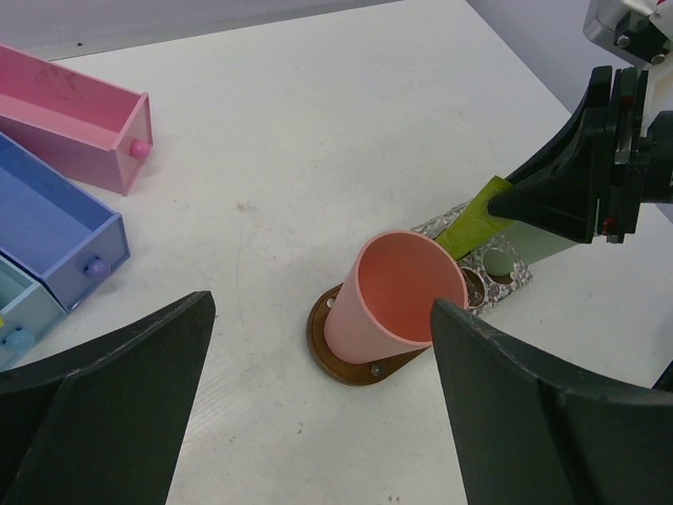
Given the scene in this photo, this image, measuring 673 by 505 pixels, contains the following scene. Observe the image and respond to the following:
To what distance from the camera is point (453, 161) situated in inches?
23.00

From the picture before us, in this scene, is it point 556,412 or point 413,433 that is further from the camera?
point 413,433

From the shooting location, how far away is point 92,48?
497mm

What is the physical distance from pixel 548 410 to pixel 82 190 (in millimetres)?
371

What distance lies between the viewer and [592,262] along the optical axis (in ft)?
1.90

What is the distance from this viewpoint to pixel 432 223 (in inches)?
14.89

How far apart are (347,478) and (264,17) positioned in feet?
2.02

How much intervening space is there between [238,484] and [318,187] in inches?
12.52

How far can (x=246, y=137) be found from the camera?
0.50 meters

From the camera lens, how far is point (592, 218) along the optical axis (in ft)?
0.91

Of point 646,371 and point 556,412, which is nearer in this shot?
point 556,412

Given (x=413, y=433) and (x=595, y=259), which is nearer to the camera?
(x=413, y=433)

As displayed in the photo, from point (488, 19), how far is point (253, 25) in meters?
0.49

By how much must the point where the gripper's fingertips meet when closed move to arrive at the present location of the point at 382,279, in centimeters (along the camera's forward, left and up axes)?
(21.2, -4.7, -0.2)

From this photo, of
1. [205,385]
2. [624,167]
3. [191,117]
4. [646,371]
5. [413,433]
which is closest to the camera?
[624,167]

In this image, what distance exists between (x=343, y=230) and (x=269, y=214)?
0.09 metres

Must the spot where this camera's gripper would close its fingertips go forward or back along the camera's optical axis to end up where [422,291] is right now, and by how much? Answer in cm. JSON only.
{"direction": "forward", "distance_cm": 19.4}

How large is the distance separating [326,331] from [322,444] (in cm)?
10.2

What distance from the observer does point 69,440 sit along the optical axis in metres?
0.07

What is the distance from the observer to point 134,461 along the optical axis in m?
0.09

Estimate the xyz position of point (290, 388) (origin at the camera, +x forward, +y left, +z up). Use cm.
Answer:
(38.6, 4.1, -12.3)

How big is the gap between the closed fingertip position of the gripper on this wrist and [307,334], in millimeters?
249

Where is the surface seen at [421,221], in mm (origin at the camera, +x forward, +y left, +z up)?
(519, -109, 45)

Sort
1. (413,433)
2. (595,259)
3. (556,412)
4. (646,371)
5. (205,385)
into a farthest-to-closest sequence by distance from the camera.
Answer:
(595,259), (646,371), (413,433), (205,385), (556,412)

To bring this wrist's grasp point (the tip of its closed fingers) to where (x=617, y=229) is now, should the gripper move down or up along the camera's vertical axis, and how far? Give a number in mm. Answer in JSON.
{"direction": "up", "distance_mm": 35}

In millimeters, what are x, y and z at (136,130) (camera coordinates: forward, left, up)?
(391, 189, 120)

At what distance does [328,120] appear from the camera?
0.55 m
